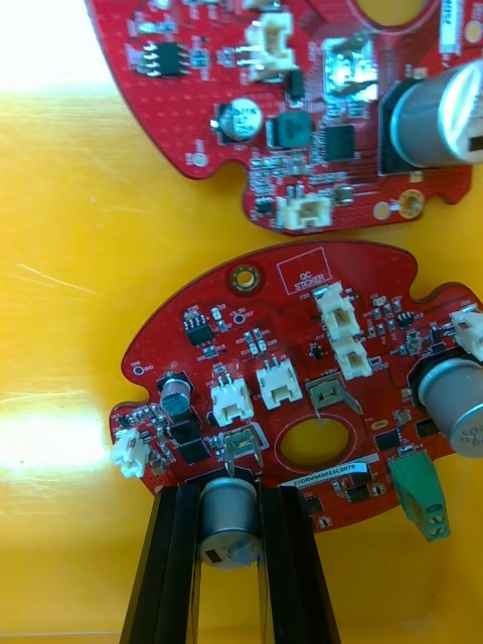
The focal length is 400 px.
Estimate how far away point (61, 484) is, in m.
0.108
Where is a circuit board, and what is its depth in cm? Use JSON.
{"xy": [231, 363], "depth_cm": 9.2}
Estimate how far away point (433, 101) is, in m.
0.066
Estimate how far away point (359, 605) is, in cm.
13.1
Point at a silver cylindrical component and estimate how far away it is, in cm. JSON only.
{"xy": [445, 119], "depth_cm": 6.4}
